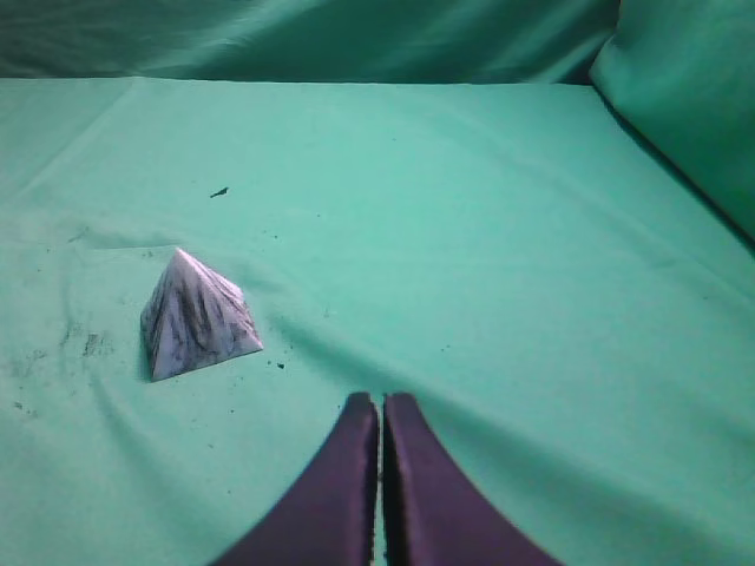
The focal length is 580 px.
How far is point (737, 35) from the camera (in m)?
0.441
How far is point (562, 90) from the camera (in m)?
0.653
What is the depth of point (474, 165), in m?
0.510
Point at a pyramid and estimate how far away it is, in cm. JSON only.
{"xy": [197, 324], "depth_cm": 31.7}
